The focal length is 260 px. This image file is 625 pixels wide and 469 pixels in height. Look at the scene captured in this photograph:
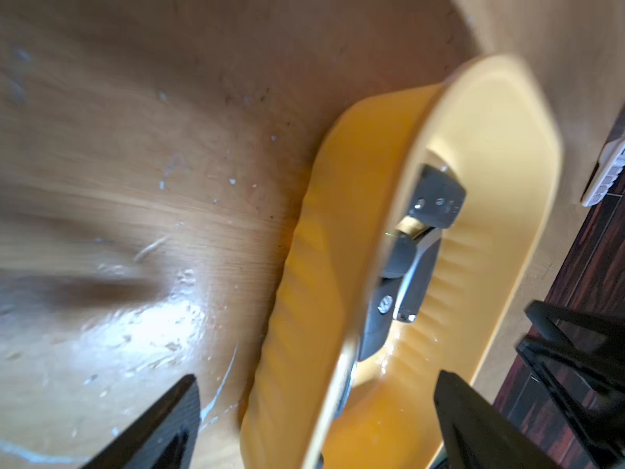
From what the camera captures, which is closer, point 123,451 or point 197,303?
point 123,451

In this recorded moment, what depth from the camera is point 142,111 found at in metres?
0.089

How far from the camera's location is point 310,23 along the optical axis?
11.2 centimetres

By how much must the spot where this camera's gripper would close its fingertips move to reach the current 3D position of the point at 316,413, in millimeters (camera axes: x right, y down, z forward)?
(1, 13, 6)

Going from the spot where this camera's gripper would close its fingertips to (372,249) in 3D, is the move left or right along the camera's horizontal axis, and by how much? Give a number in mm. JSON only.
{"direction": "right", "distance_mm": 19}

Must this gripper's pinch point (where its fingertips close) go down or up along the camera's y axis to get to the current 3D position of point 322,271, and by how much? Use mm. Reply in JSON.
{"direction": "up", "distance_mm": 37}

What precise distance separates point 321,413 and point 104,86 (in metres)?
0.128

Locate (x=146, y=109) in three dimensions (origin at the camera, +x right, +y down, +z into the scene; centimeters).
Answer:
(-5.6, -4.0, 9.0)

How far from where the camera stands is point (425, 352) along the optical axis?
0.750ft

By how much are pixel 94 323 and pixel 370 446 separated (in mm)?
223

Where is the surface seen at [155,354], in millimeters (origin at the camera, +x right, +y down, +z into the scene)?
(-71, 51, 119)

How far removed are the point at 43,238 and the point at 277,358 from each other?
0.101 m

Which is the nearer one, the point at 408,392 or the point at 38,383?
the point at 38,383

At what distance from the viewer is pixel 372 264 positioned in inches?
3.43

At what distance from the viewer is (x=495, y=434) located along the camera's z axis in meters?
0.067

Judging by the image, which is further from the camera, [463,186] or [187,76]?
[463,186]

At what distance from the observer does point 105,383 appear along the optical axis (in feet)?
0.364

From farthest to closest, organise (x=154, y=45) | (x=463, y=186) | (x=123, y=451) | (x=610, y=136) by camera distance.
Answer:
(x=610, y=136) → (x=463, y=186) → (x=154, y=45) → (x=123, y=451)

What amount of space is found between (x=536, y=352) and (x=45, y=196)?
323 mm

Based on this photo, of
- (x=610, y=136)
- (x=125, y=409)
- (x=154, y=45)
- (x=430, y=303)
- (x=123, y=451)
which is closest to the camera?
(x=123, y=451)

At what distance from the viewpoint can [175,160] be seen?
0.327 ft

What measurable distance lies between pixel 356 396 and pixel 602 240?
73.9 cm

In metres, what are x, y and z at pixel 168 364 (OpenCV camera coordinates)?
(-0.068, 0.058, 0.125)

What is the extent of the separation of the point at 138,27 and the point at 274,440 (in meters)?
0.159

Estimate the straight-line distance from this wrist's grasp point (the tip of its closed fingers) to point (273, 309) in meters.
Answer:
0.058

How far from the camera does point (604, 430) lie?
0.169 meters

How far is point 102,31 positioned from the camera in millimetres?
78
